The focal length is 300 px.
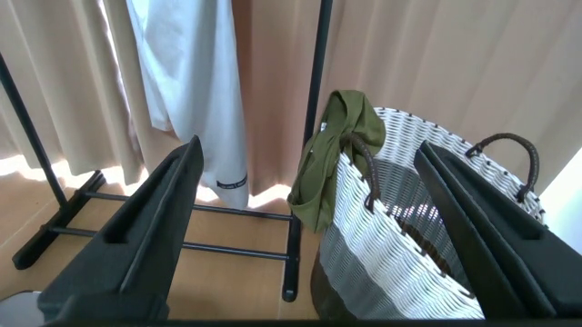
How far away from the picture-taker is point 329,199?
1.781ft

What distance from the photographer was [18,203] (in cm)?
96.5

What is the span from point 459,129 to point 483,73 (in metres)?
0.173

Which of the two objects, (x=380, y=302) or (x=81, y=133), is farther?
(x=81, y=133)

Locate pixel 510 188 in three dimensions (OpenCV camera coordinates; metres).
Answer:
(0.406, 0.046, 0.535)

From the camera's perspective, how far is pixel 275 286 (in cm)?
79.8

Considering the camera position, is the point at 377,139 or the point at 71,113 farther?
the point at 71,113

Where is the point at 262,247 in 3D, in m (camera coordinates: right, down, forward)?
(-0.083, 0.254, 0.889)

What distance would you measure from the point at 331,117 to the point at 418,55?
399 mm

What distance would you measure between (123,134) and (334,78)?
659mm

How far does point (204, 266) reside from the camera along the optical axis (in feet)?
2.691

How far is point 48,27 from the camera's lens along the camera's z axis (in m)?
0.720

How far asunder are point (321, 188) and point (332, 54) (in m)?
0.397

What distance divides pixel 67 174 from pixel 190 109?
0.751 meters

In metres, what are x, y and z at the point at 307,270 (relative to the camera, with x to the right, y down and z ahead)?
(0.052, 0.308, 0.847)

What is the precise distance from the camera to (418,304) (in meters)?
0.420

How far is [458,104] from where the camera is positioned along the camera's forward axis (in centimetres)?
85.8

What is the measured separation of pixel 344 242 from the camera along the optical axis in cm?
54.6

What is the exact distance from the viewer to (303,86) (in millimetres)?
816

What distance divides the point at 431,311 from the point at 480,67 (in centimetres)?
67.0

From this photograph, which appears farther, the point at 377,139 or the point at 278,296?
the point at 278,296
